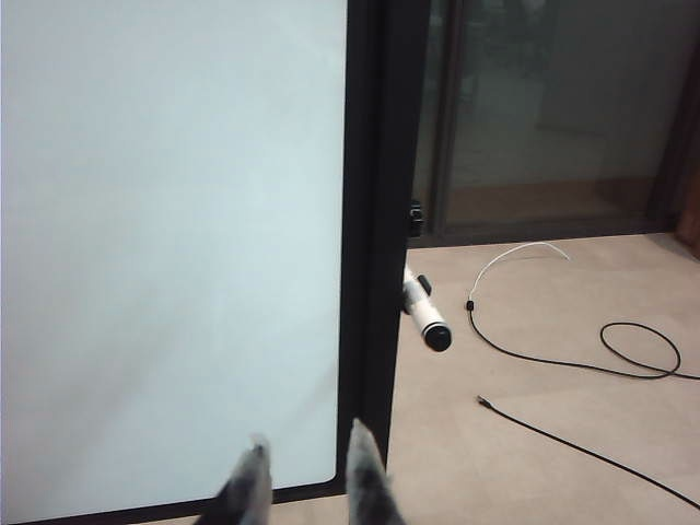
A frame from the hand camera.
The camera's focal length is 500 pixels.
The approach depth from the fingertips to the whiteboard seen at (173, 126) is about 17.7 centimeters.
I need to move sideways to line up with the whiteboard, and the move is 8.4 centimeters left.
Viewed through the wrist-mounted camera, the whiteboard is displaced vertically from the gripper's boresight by 1.1 centimeters up.
